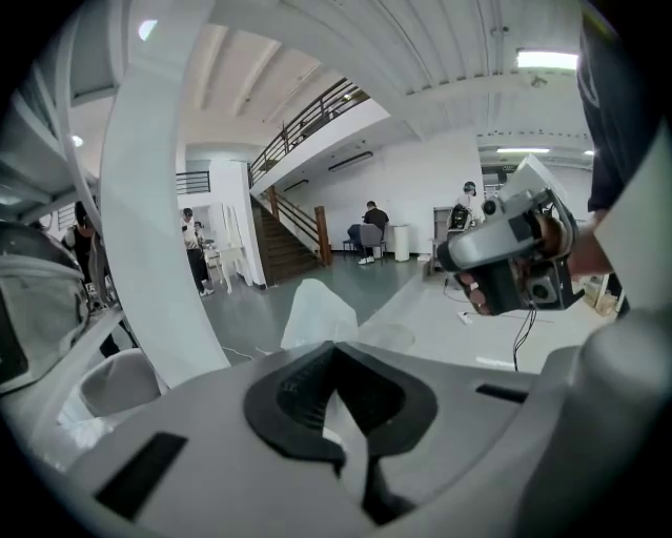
Query: What's the distance from my viewpoint to the staircase at pixel (299, 226), in m? Roughly is fine.
Result: 3.7 m
Query: What's the distance from my viewpoint to the surface at (349, 188), in m? Roughly is fine.
Result: 3.8 m
Query: What's the distance from my viewpoint to the surface at (298, 276), in m? Roughly is fine.
Result: 2.9 m
Query: What's the distance from my viewpoint to the surface at (284, 213), in m? Roughly is fine.
Result: 4.0 m
Query: What's the distance from my viewpoint to the surface at (406, 190), in m? Roughly is fine.
Result: 3.0 m
